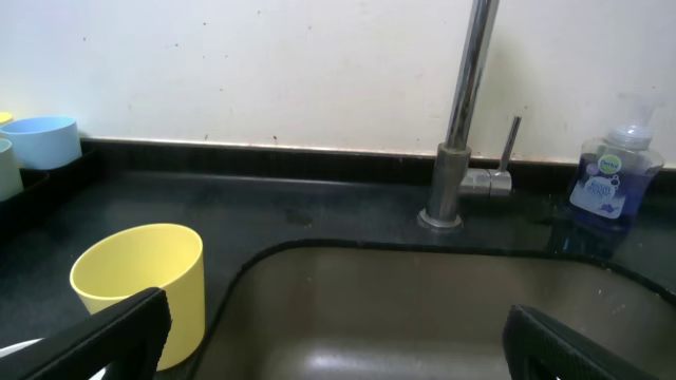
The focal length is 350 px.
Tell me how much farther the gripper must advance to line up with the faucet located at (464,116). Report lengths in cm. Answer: 28.1
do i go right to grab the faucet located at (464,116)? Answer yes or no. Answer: Yes
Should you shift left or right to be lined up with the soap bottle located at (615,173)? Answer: right
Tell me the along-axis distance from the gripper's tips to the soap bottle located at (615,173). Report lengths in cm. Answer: 28.7
